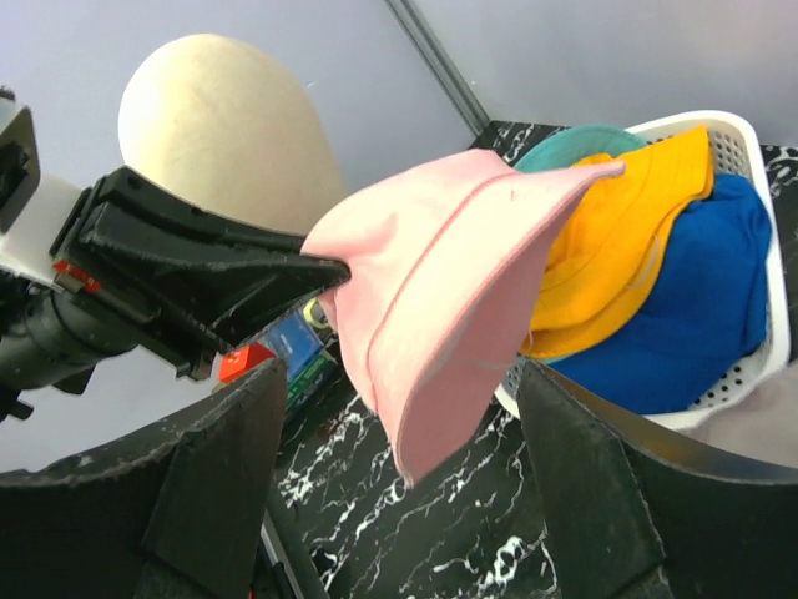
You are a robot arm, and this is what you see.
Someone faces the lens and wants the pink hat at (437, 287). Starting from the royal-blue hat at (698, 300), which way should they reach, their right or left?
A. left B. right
B. right

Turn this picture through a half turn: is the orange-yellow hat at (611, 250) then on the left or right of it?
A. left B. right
A. left

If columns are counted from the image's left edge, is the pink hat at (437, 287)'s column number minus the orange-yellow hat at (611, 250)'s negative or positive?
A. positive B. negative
B. negative

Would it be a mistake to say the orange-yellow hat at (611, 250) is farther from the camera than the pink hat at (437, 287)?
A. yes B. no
B. no

